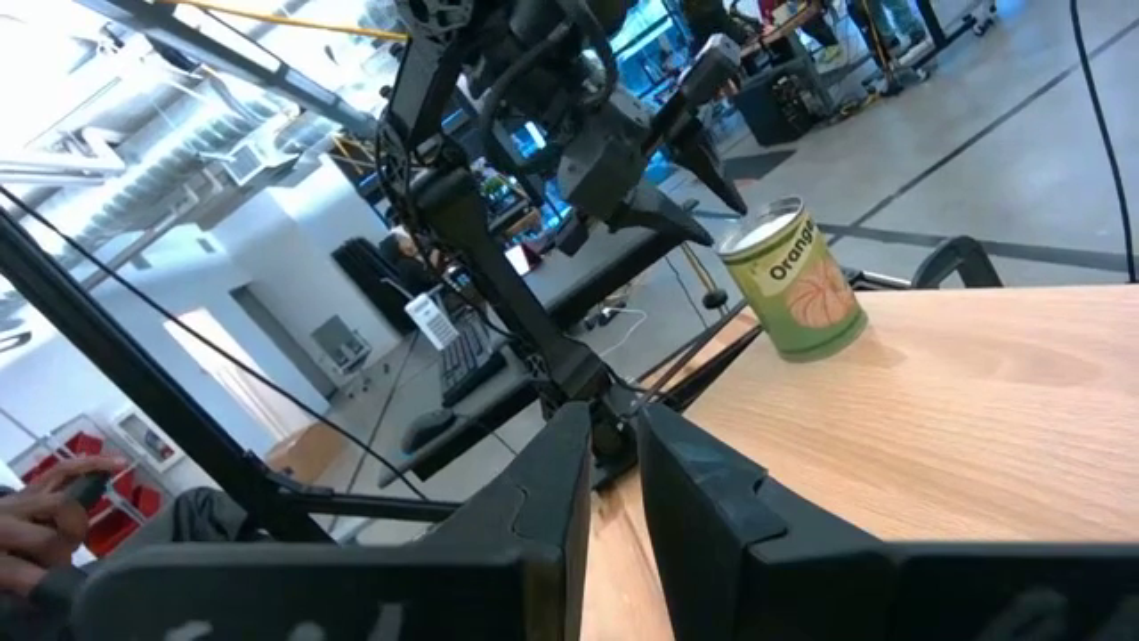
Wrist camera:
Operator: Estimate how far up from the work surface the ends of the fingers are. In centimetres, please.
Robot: 17.7 centimeters
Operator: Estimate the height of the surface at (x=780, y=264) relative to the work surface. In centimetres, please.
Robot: 6.8 centimeters
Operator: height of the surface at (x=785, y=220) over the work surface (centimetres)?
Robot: 9.4 centimeters
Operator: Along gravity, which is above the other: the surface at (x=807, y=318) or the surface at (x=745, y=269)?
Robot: The surface at (x=745, y=269)
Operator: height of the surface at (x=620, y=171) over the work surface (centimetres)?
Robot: 18.8 centimeters
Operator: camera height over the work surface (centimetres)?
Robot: 22.6 centimeters
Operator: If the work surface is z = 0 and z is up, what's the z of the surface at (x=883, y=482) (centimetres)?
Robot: 0.0 centimeters
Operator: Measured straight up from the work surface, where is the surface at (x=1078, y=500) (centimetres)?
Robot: 0.0 centimeters
